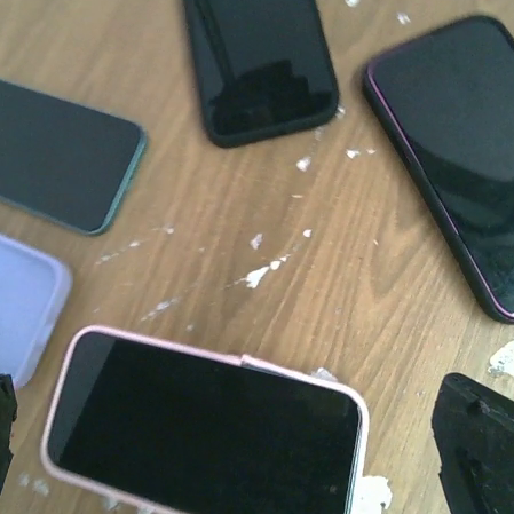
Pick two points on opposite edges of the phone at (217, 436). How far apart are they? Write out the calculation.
Physical size ≈ 15.1 cm
Endpoints: (52, 403), (361, 466)
Size in pixels = √((361 − 52)² + (466 − 403)²) = 315 px
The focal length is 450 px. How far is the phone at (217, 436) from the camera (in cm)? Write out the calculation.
Depth = focal length × physical size / size in pixels = 450 × 15.1 / 315 = 21.6 cm
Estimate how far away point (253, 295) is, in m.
0.232
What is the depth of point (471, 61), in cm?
22.7
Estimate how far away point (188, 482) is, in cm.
20.6
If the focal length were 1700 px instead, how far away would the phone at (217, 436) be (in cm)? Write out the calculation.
Depth = focal length × physical size / size in pixels = 1700 × 15.1 / 315 = 81.5 cm
